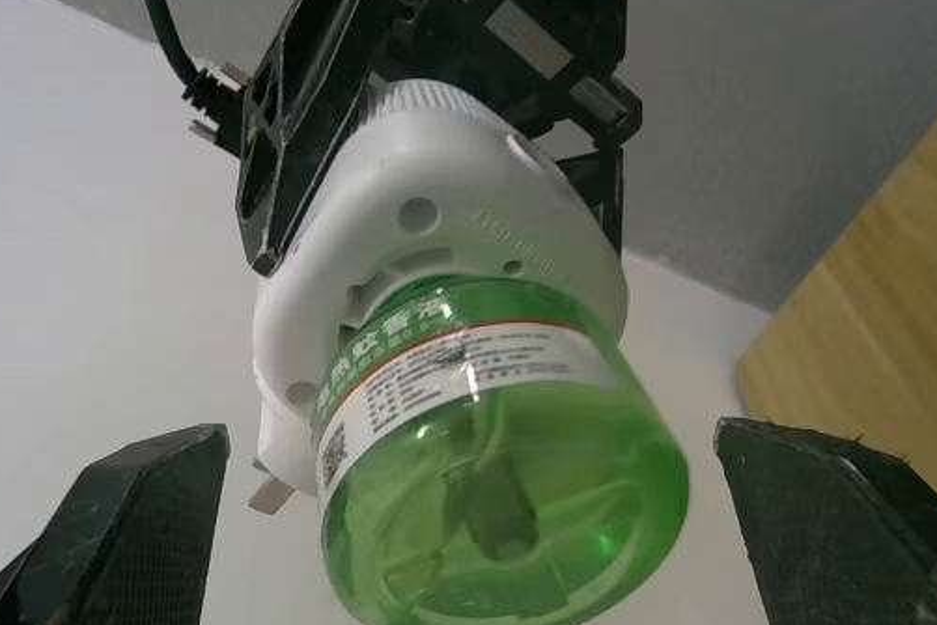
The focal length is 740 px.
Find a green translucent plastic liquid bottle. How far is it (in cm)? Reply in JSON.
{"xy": [433, 482], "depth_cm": 9.0}
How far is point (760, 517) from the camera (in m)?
0.092
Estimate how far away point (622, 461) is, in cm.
9.5
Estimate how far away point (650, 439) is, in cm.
9.5
